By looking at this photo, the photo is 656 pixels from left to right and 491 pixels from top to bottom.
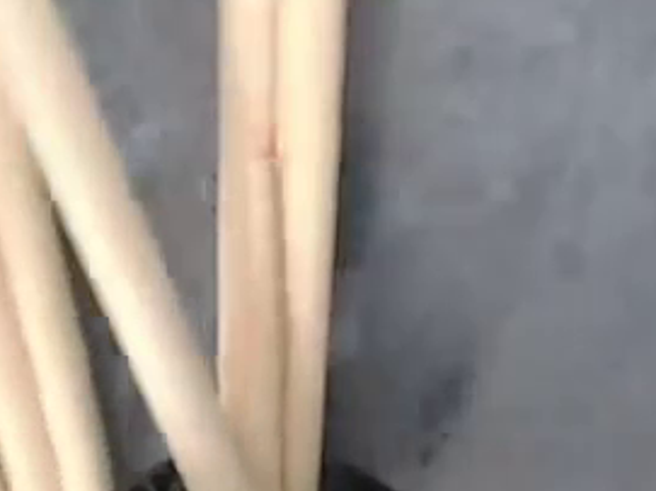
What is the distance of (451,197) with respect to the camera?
11.0cm

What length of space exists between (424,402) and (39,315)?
4.2 cm

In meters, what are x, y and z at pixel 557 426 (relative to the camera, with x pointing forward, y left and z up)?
(0.120, -0.026, -0.020)

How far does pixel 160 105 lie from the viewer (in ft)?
0.354

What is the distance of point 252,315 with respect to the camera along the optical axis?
112mm

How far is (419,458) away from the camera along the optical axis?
12.2 cm

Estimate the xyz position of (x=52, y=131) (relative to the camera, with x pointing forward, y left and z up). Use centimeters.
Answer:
(10.4, 2.6, 1.1)

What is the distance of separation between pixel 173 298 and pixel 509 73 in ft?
0.132

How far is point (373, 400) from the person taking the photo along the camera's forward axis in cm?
11.9

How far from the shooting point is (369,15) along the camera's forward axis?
10.3 centimetres

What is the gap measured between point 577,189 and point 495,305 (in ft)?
0.049

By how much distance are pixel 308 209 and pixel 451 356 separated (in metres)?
0.024

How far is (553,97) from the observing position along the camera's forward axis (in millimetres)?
105

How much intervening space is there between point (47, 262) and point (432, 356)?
0.136 ft

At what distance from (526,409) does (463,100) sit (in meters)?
0.036

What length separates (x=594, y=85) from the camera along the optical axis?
10.4cm

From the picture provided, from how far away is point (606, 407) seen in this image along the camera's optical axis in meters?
0.119

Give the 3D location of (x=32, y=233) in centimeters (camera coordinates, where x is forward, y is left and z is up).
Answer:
(11.0, 3.0, 0.1)
